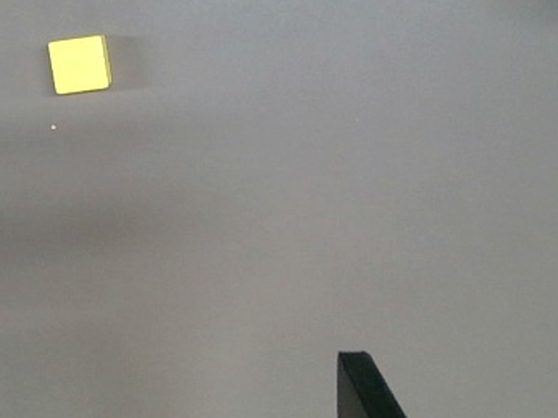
[request] The yellow block: left or right of the hand?
[reply] Left.
[request] Forward gap along the approach axis between gripper tips and the yellow block?
[reply] 430 mm.
[request] From the gripper's perspective, how far above or below its aim is the yellow block?
[reply] 81 mm up.
